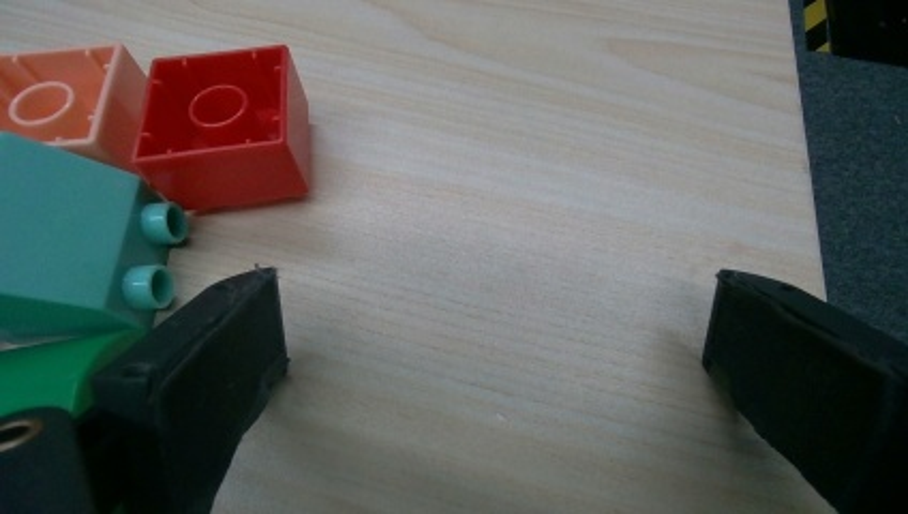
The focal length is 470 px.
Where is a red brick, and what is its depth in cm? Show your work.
Location: (228, 123)
Edges: (210, 54), (227, 208)
Size in pixels = sqrt((227 - 210)**2 + (208 - 54)**2) = 155 px
Real size ~ 3.6 cm
Distance from the camera = focal length * real size / size in pixels = 470 * 3.6 / 155 = 10.9 cm
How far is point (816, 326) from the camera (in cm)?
6.4
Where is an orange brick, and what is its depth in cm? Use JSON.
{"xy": [65, 101], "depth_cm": 10.6}
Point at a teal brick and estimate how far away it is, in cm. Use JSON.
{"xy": [65, 243], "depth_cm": 8.8}
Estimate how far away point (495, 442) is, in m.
0.09
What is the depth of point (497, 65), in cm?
14.1
